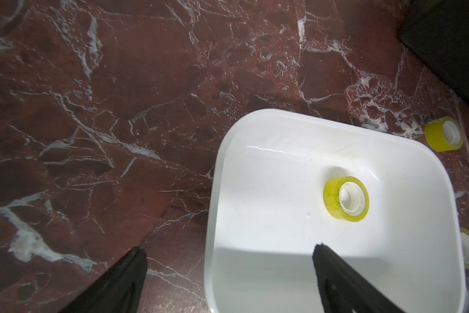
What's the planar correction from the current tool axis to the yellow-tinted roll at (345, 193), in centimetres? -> right by 14.5 / down by 5.9
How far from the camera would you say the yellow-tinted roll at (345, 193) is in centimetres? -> 22.6
